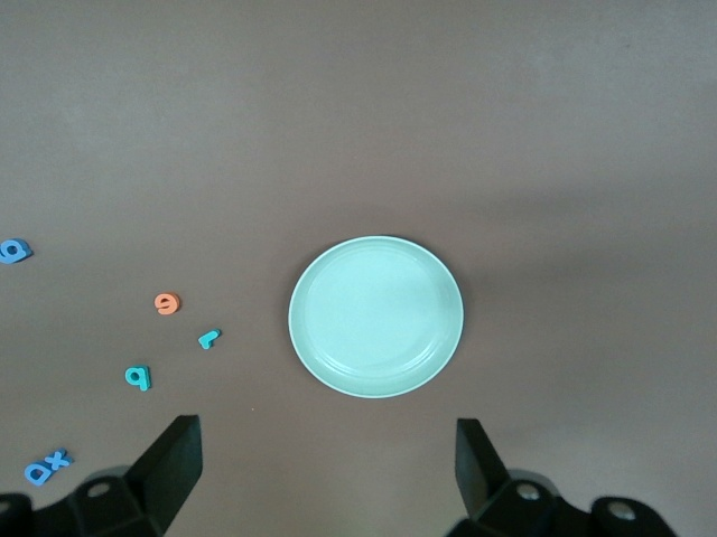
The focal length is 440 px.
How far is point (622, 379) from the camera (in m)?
0.548
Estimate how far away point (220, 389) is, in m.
0.542
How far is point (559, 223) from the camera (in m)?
0.491
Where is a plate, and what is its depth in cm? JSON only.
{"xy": [376, 304], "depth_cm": 51.0}
